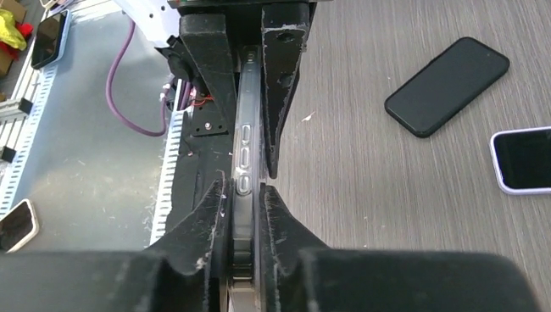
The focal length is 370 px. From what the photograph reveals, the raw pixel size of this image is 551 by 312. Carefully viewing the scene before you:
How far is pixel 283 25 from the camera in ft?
0.537

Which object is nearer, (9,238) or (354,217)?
(354,217)

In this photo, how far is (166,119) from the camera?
2.070ft

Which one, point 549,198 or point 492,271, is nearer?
point 492,271

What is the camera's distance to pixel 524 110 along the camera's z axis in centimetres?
45.7

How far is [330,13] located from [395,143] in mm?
259

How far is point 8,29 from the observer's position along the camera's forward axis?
7.189 feet

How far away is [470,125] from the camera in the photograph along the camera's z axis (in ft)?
1.542

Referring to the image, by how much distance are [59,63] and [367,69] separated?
0.683m

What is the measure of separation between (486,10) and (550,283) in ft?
1.184

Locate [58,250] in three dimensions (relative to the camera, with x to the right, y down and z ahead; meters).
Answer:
(-0.363, 0.158, 0.591)

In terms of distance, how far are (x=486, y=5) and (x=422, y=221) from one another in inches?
12.87

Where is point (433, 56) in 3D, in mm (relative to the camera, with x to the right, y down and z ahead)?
(220, -140, 523)

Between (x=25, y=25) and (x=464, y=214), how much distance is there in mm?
2838

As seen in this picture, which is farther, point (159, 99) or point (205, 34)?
point (159, 99)

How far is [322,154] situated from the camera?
517 millimetres

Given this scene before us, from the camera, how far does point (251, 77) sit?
188 millimetres

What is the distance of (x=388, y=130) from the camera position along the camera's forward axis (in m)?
0.501

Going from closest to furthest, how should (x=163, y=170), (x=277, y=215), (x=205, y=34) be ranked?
(x=277, y=215)
(x=205, y=34)
(x=163, y=170)

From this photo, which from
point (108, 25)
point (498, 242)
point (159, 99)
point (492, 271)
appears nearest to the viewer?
point (492, 271)

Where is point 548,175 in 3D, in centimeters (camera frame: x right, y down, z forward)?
(29.6, 2.1, 41.5)

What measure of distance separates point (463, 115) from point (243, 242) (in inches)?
17.36

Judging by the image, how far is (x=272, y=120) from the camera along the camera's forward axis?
0.724ft
